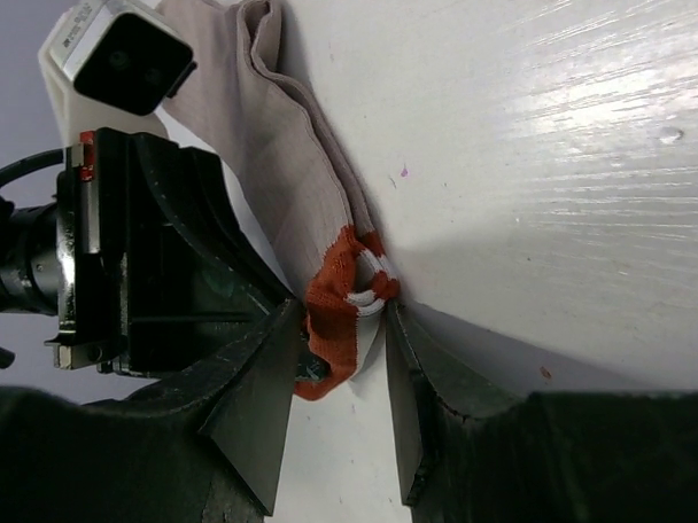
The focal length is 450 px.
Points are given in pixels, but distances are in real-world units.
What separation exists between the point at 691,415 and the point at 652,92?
0.062 meters

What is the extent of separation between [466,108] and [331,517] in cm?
22.2

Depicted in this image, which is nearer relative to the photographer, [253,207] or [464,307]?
[464,307]

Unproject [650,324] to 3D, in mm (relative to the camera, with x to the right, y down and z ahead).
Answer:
(54, 11, 80)

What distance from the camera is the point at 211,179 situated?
213 mm

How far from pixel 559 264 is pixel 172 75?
0.644 ft

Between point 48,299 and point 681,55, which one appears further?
point 48,299

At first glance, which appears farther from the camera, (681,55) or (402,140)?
(402,140)

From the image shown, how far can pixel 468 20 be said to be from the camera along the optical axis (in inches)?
4.00

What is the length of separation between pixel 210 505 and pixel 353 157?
0.374 ft

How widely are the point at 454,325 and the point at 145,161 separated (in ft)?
0.451

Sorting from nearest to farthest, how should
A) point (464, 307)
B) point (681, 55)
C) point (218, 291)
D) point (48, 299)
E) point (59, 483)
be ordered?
point (59, 483), point (681, 55), point (464, 307), point (218, 291), point (48, 299)

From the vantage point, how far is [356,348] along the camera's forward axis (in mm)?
159

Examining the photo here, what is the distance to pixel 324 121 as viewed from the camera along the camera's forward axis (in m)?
0.166

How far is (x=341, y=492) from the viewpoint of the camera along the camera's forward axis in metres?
0.221

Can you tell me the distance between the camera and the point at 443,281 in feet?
0.415

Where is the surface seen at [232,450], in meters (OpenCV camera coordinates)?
(-0.020, 0.032, 0.077)

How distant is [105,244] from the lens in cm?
17.8

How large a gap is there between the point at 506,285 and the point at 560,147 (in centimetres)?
3.4

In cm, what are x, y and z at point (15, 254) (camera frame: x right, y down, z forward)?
(-15.2, -0.3, 20.6)

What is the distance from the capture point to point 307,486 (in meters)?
0.264

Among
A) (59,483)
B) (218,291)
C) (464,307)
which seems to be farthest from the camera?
(218,291)

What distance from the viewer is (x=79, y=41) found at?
18.3cm
